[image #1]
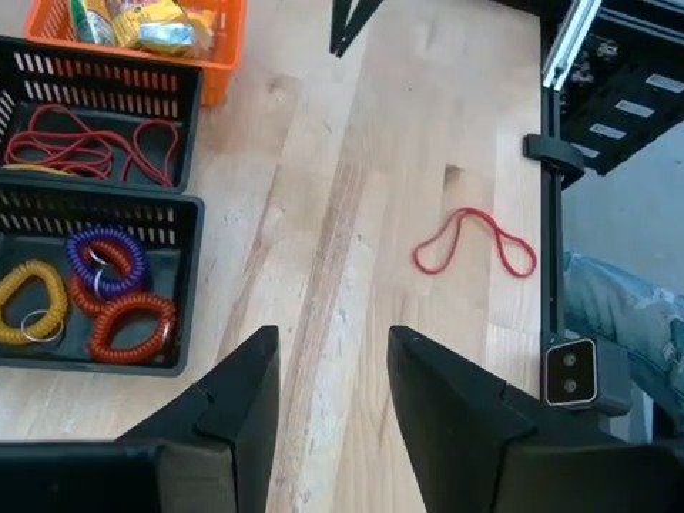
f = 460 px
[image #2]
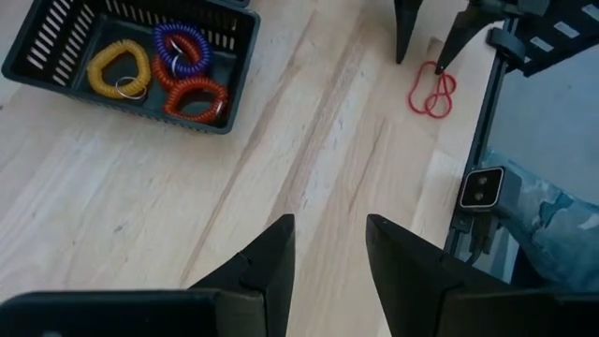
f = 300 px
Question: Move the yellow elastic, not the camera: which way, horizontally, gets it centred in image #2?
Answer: right

